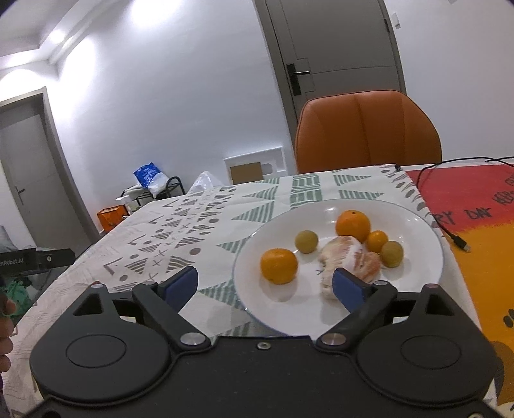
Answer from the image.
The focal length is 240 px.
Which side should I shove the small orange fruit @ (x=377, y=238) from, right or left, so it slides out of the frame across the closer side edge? Left.
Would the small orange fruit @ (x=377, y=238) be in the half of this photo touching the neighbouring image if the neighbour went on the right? Yes.
